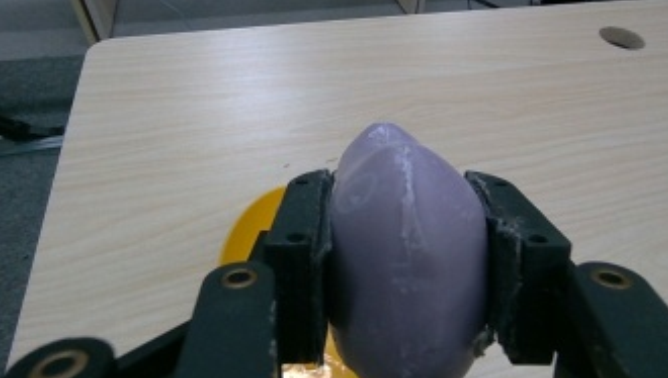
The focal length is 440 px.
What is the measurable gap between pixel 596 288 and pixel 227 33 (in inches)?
17.45

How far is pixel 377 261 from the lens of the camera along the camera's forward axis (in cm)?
7.4

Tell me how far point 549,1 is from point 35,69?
70.40 inches

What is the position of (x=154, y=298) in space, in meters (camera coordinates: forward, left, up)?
(0.254, 0.100, -0.061)

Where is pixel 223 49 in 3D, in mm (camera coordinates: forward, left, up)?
(423, 105, 134)

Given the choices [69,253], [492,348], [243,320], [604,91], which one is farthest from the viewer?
[604,91]

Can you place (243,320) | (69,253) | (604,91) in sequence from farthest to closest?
(604,91) → (69,253) → (243,320)

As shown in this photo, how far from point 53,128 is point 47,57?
0.406 meters

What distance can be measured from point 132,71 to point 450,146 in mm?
284

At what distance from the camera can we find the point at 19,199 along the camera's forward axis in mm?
1140

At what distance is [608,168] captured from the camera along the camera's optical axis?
12.98 inches

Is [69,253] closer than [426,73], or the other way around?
[69,253]

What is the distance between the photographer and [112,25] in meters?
1.790

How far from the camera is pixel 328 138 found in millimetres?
344

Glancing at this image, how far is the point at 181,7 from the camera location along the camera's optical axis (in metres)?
1.915

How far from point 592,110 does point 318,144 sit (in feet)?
0.821

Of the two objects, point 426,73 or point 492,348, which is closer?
point 492,348

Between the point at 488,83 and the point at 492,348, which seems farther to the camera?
the point at 488,83

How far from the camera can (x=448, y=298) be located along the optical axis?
7.2cm

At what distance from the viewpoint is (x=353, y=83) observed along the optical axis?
391 mm

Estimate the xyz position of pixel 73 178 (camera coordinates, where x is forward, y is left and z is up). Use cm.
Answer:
(31.1, 17.7, 0.7)

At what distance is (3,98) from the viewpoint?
4.624 feet

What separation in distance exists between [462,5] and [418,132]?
184.2cm
